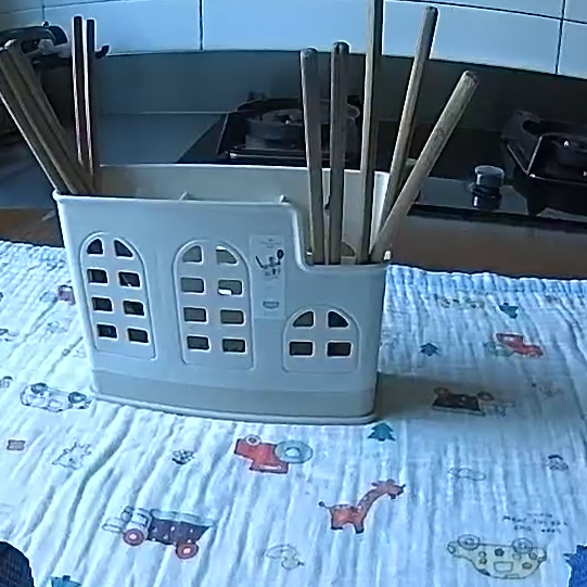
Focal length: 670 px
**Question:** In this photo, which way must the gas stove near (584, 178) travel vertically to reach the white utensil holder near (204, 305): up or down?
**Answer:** down

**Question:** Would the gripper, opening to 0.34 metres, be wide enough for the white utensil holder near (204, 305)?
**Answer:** yes

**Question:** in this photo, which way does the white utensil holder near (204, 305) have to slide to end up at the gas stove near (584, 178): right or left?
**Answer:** right

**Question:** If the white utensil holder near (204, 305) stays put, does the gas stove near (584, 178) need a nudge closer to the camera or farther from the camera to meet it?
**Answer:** closer

